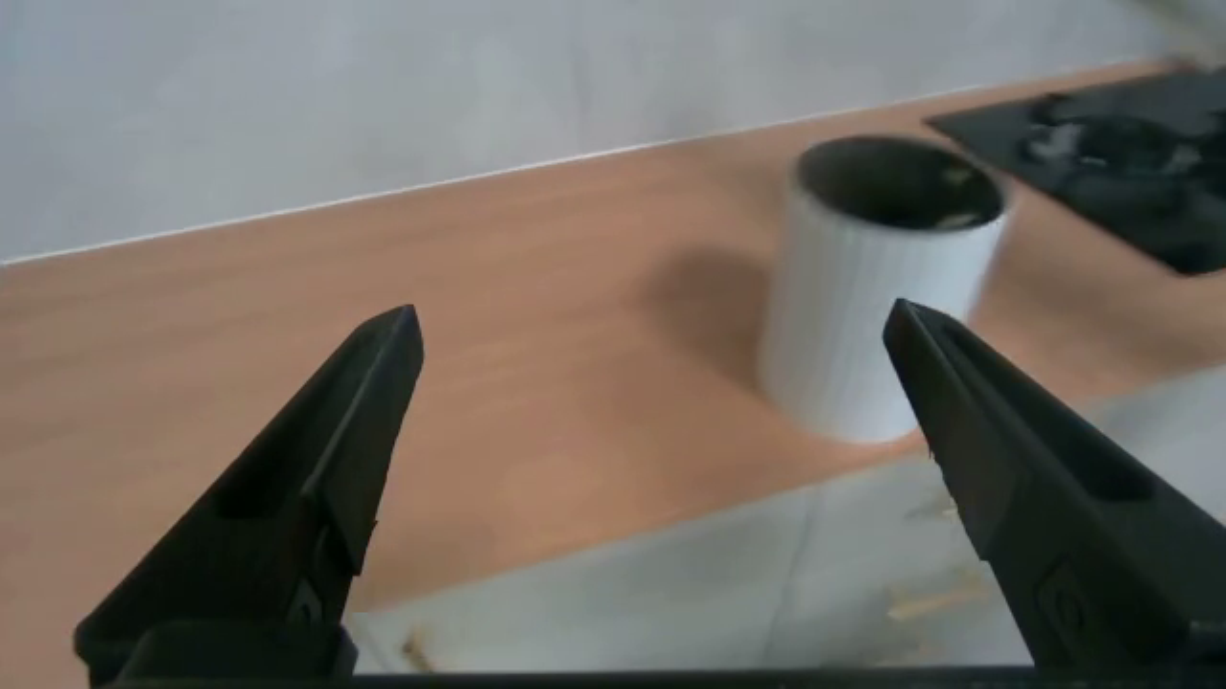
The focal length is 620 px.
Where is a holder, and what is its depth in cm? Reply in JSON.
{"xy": [872, 288], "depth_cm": 41.0}
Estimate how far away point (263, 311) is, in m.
0.67
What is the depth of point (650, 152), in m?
0.91
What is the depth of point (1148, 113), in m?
0.97
